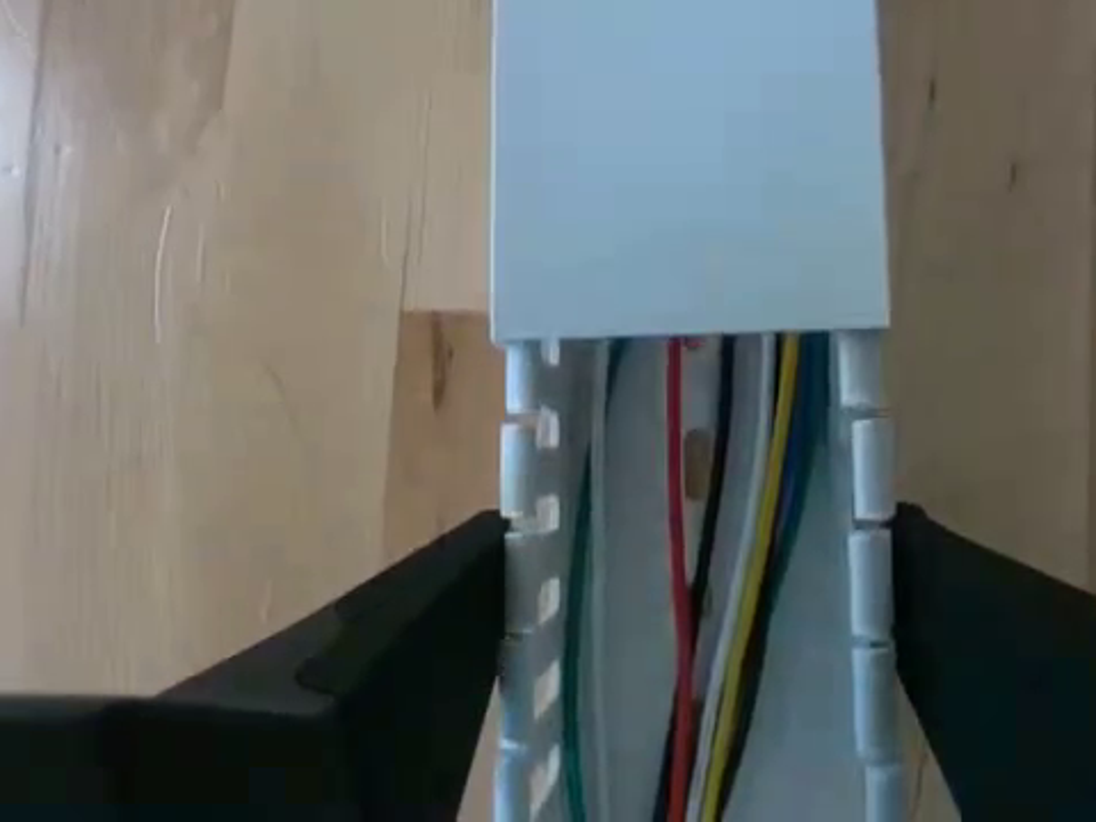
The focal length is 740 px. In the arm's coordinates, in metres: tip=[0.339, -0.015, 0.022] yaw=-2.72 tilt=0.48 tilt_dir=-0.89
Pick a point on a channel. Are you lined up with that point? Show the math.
Channel: at (688, 569)
Going straight down, the gripper lands at: (691, 543)
Offset right in the image ≈ -0.001 m
Offset up in the image ≈ -0.004 m
Image right, in the arm's axes = (cos(yaw), sin(yaw)) = (cos(-2.72), sin(-2.72)) = (-0.912, -0.409)
Image up, in the arm's axes = (-sin(yaw), cos(yaw)) = (0.409, -0.912)
Move = offset right · image right + offset up · image up = -0.001 · (-0.912, -0.409) + (-0.004) · (0.409, -0.912) = (-0.001, 0.004) m
Target = tip + move = (0.339, -0.015) + (-0.001, 0.004) = (0.338, -0.011) m
Length of the move = √((-0.001)² + 0.004²) = 0.004 m
Lined up (within 0.02 m)? 0.004 < 0.02, so yes
